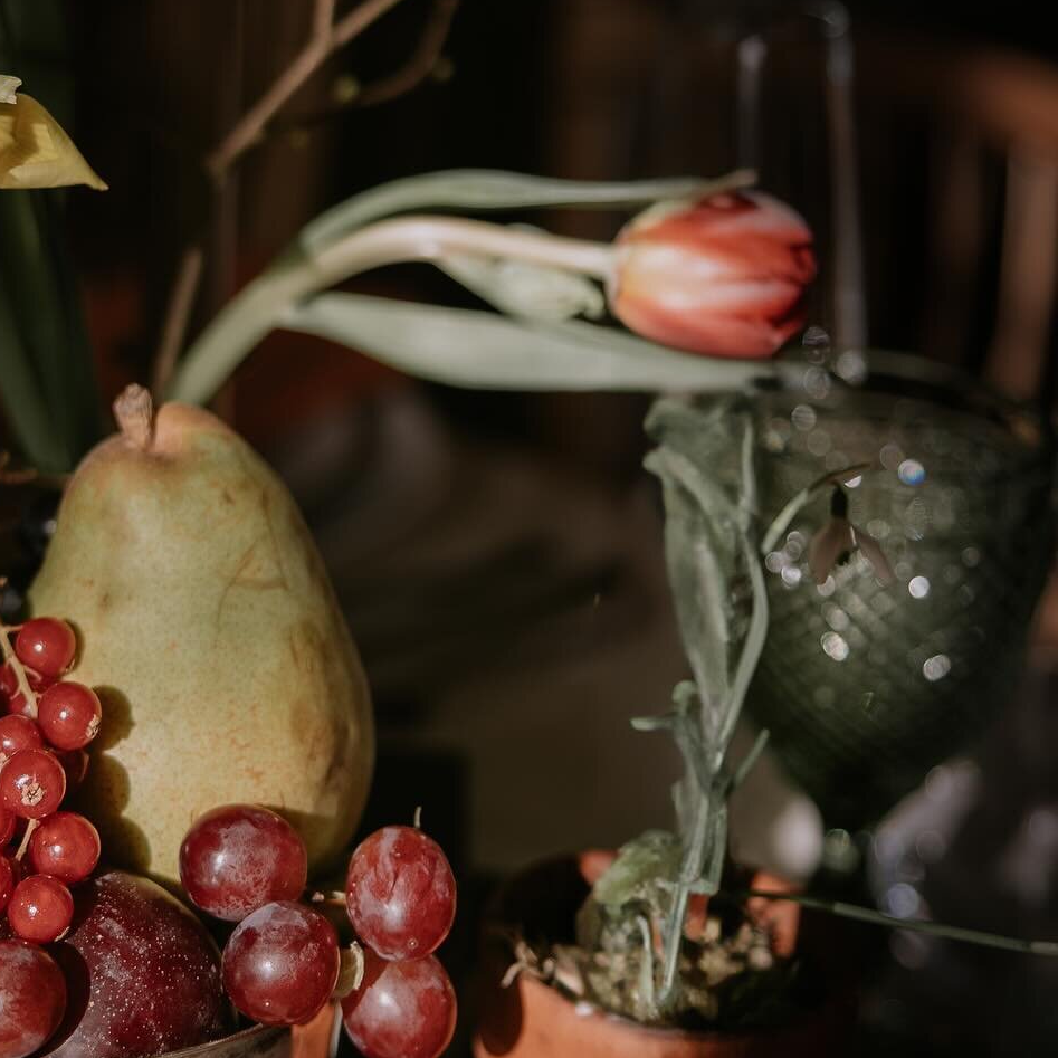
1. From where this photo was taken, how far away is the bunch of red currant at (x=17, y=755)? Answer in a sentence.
The estimated depth of the bunch of red currant at (x=17, y=755) from the camera is 57.0 cm.
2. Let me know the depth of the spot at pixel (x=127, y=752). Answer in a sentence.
The camera depth at the spot at pixel (x=127, y=752) is 60.1 cm.
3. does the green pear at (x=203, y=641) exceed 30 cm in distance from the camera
Yes
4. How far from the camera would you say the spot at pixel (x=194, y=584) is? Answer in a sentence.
Measured from the camera, the spot at pixel (x=194, y=584) is 60.3 cm away.
